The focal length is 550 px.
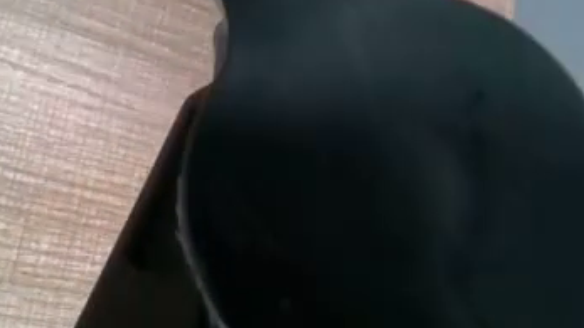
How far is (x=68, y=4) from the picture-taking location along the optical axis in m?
0.187

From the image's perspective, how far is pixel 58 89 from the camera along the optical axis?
0.602 ft

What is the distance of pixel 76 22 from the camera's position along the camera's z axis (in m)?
0.188

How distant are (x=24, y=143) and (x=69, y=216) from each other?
29 mm

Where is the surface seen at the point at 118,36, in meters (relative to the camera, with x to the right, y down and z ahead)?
(-0.064, -0.047, 0.196)

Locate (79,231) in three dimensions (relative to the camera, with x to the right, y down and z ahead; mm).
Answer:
(-73, 23, 185)

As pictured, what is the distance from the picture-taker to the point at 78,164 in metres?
0.186

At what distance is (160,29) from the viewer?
206 millimetres

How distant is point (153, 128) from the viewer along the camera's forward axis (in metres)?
0.202

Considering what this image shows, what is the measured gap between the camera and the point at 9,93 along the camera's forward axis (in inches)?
6.87

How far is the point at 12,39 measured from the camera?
0.176 m

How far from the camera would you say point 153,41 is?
0.204 meters

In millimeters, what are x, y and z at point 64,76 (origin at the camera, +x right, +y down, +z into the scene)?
(-79, -31, 185)
